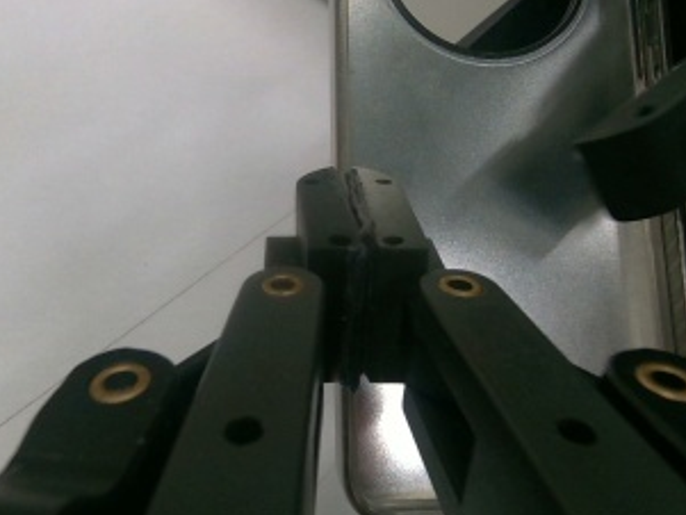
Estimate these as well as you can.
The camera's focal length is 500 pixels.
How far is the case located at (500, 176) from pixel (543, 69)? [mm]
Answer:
34
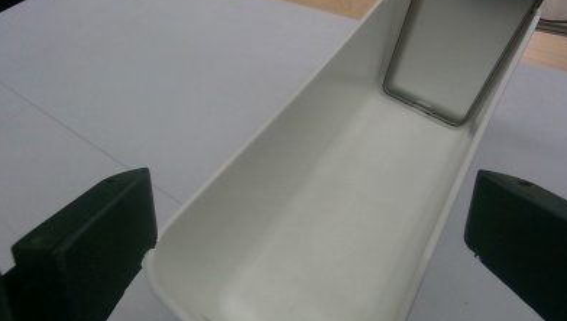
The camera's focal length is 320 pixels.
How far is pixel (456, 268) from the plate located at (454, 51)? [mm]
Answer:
164
